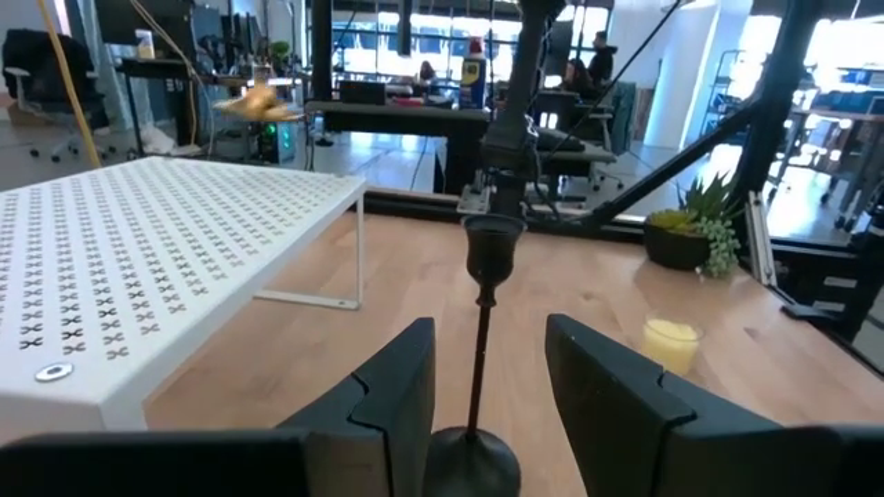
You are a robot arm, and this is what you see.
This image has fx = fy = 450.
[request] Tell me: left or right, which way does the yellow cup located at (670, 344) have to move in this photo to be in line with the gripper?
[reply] left
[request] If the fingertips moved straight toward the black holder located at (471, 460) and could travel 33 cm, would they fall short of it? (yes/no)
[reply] No.
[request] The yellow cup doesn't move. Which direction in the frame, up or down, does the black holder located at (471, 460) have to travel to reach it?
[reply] up
